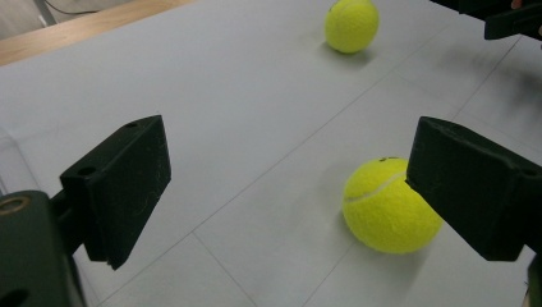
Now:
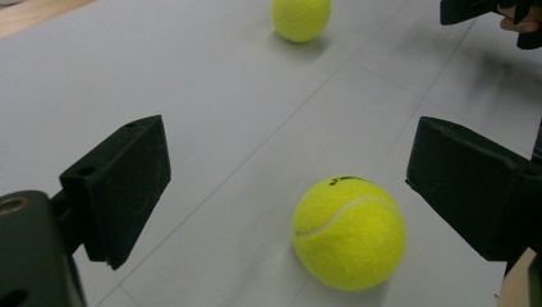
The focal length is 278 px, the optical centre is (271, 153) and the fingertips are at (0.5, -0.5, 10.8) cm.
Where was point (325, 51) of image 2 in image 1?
[369, 63]
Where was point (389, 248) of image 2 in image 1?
[430, 213]
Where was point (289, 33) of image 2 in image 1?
[339, 44]
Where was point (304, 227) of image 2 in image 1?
[356, 193]
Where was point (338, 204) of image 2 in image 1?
[388, 174]
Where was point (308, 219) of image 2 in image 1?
[360, 186]
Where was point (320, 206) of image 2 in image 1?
[371, 176]
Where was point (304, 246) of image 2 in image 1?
[356, 208]
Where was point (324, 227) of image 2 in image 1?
[375, 191]
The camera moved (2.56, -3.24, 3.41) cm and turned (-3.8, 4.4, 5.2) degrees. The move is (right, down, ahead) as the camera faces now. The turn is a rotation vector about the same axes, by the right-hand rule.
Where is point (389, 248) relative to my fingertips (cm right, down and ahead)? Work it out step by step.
Match in image 1: (430, 213)
Lens distortion: small
Corrected for the turn = (430, 213) rotated by (3.8, -4.4, -5.2) degrees = (405, 179)
Disparity in y = 179 - 248 = -69 px
Pixels from centre = 179 - 153 = 26 px
Depth = (focal length * move down - pixels from centre * move ahead) / disparity = (278 * (-3.24) - 26 * 3.41) / (-69) = (-900.72 - 88.66) / (-69) = -989.38 / (-69) = 14.3 cm
Right of the camera = (x - centre x) * depth / focal length = (389 - 271) * 14.3 / 278 = 6.1 cm
Down from the camera = (y - centre y) * depth / focal length = (248 - 153) * 14.3 / 278 = 4.9 cm
Offset = (right, down, depth) - fingertips = (6.1, 4.9, 14.3) - (0.5, -0.5, 10.8) = (5.6, 5.4, 3.5) cm
Between the fingers? no
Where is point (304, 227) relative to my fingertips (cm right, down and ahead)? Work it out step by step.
Match in image 1: (356, 193)
Lens distortion: small
Corrected for the turn = (356, 193) rotated by (3.8, -4.4, -5.2) degrees = (335, 167)
Disparity in y = 167 - 227 = -60 px
Pixels from centre = 167 - 153 = 14 px
Depth = (focal length * move down - pixels from centre * move ahead) / disparity = (278 * (-3.24) - 14 * 3.41) / (-60) = (-900.72 - 47.74) / (-60) = -948.46 / (-60) = 15.8 cm
Right of the camera = (x - centre x) * depth / focal length = (304 - 271) * 15.8 / 278 = 1.9 cm
Down from the camera = (y - centre y) * depth / focal length = (227 - 153) * 15.8 / 278 = 4.2 cm
Offset = (right, down, depth) - fingertips = (1.9, 4.2, 15.8) - (0.5, -0.5, 10.8) = (1.4, 4.7, 5.0) cm
Between the fingers? no
